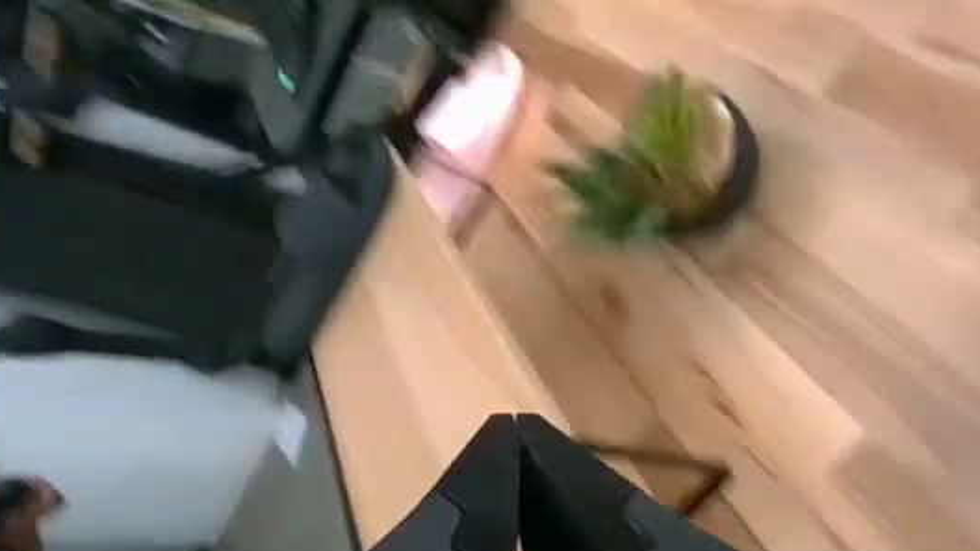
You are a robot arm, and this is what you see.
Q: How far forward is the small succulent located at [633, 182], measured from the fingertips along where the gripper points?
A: Roughly 29.0 cm.
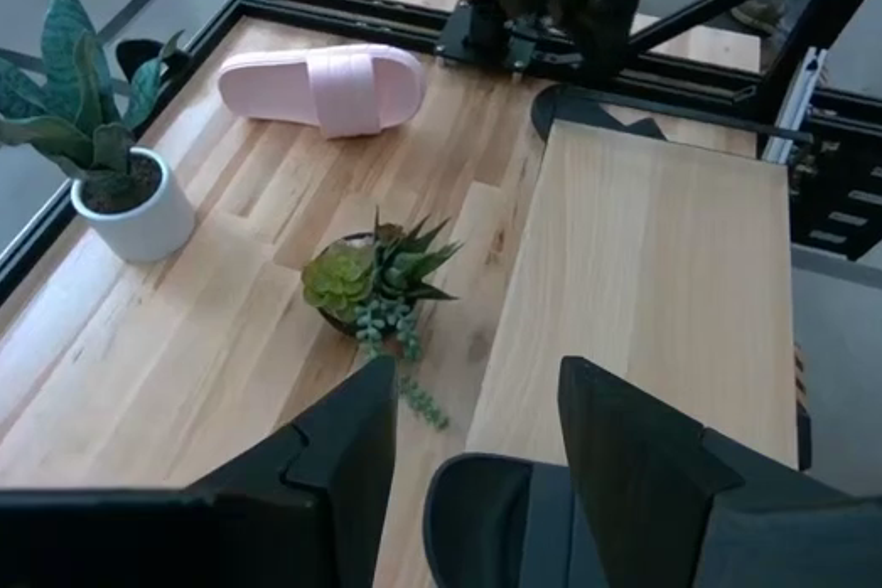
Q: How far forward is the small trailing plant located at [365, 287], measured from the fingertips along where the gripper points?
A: Roughly 35.3 cm.
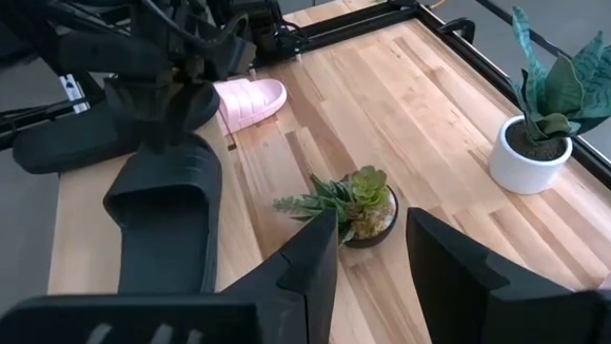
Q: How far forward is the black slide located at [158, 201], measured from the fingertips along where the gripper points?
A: Roughly 24.4 cm.
